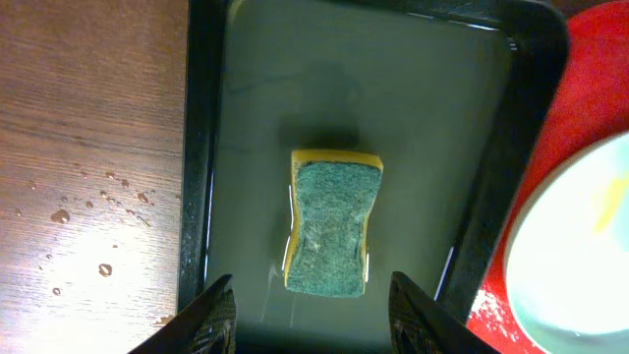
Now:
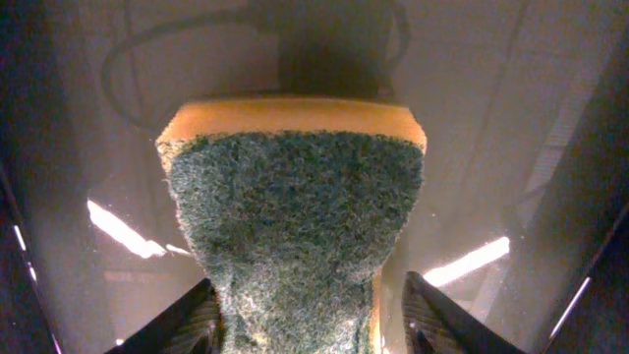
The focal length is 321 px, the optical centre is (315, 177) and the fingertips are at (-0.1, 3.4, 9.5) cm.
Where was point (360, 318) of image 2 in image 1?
[357, 239]
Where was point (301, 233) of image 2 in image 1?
[339, 196]
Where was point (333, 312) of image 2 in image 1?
[347, 233]
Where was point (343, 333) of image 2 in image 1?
[350, 245]
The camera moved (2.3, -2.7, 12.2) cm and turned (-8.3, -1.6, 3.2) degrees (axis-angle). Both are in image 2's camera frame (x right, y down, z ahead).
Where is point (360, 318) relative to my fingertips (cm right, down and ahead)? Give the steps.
In image 1: (357, 239)
Lens distortion: small
With the camera's turn undone = (357, 239) rotated by (8.3, 1.6, -3.2) degrees = (367, 189)
Disparity in y = 189 - 318 = -129 px
Pixels from centre = 189 - 177 = 12 px
Depth = (focal length * move down - pixels from centre * move ahead) / disparity = (321 * (-2.7) - 12 * 12.2) / (-129) = (-866.7 - 146.4) / (-129) = -1013.1 / (-129) = 7.9 cm
Right of the camera = (x - centre x) * depth / focal length = (360 - 315) * 7.9 / 321 = 1.1 cm
Down from the camera = (y - centre y) * depth / focal length = (318 - 177) * 7.9 / 321 = 3.5 cm
Offset = (right, down, depth) - fingertips = (1.1, 3.5, 7.9) - (-0.1, 3.4, 9.5) = (1.2, 0.1, -1.6) cm
Between the fingers? yes
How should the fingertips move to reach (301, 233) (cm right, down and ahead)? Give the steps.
In image 1: (339, 196)
Lens distortion: small
With the camera's turn undone = (339, 196) rotated by (8.3, 1.6, -3.2) degrees = (348, 148)
Disparity in y = 148 - 233 = -85 px
Pixels from centre = 148 - 177 = -29 px
Depth = (focal length * move down - pixels from centre * move ahead) / disparity = (321 * (-2.7) - (-29) * 12.2) / (-85) = (-866.7 - (-353.8)) / (-85) = -512.9 / (-85) = 6.0 cm
Right of the camera = (x - centre x) * depth / focal length = (301 - 315) * 6.0 / 321 = -0.3 cm
Down from the camera = (y - centre y) * depth / focal length = (233 - 177) * 6.0 / 321 = 1.0 cm
Offset = (right, down, depth) - fingertips = (-0.3, 1.0, 6.0) - (-0.1, 3.4, 9.5) = (-0.2, -2.4, -3.5) cm
Between the fingers? no
